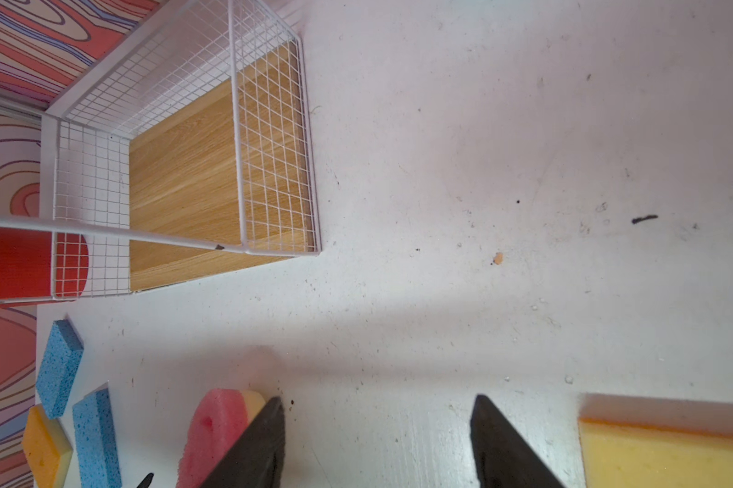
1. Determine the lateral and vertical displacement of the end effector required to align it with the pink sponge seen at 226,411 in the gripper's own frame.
left: 11.3 centimetres, down: 13.8 centimetres
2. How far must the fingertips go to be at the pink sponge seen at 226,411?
approx. 20.5 centimetres
